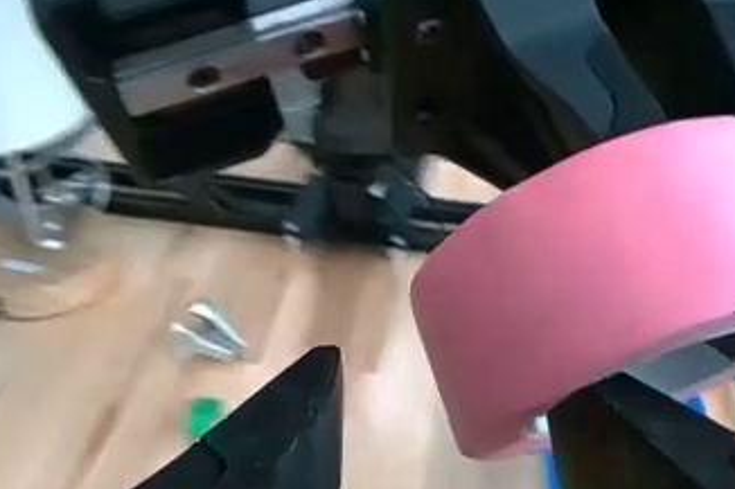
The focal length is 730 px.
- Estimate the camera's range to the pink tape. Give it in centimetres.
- 9 cm
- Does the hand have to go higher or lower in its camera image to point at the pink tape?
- Up
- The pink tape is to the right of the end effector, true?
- Yes
